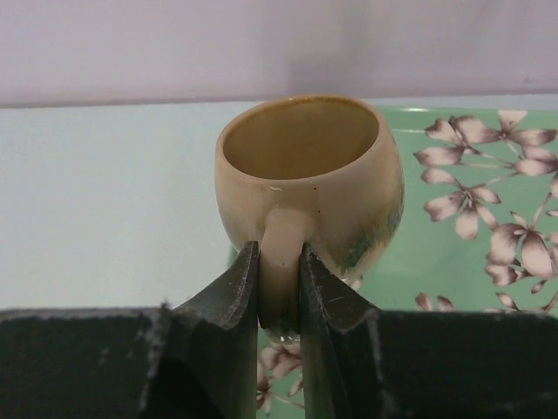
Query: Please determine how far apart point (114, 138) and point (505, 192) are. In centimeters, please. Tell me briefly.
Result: About 33.3 cm.
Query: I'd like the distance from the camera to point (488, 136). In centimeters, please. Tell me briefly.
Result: That's 25.4 cm.
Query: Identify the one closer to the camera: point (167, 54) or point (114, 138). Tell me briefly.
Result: That's point (167, 54).
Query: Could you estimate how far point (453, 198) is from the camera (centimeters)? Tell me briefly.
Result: Estimated at 24.5 cm.
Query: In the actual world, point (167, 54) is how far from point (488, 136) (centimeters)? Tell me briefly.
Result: They're about 25.8 cm apart.
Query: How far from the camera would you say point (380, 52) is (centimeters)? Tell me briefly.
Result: Roughly 25.1 cm from the viewpoint.
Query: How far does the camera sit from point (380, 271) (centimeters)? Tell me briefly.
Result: 23.8 cm.
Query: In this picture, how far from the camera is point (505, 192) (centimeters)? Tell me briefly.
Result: About 24.0 cm from the camera.
